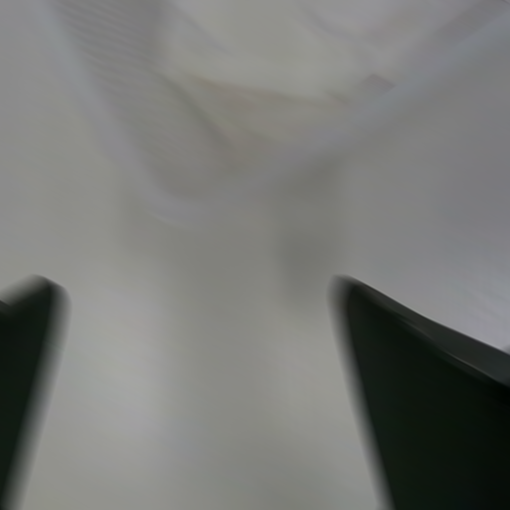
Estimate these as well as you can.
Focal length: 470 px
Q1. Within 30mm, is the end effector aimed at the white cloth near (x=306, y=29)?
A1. no

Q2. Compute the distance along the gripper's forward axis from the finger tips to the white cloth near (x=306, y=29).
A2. The along-axis distance from the fingertips to the white cloth near (x=306, y=29) works out to 168mm.

